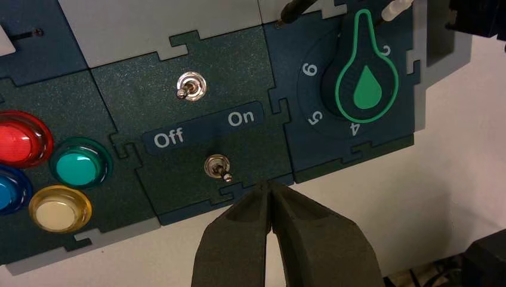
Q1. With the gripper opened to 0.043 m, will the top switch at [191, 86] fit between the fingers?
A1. Yes.

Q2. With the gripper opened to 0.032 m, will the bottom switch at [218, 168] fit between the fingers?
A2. Yes.

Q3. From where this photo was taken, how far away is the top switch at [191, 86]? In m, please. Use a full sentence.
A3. From where the picture was taken, the top switch at [191, 86] is about 0.152 m away.

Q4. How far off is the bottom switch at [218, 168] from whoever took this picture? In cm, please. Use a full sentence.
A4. From where the picture was taken, the bottom switch at [218, 168] is about 17.0 cm away.

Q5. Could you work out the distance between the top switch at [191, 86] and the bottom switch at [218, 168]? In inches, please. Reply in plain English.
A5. Straight-line distance, the top switch at [191, 86] to the bottom switch at [218, 168]: 2.1 in.

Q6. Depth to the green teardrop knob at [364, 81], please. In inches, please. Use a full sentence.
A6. Looking through the camera, the green teardrop knob at [364, 81] is about 5.9 in away.

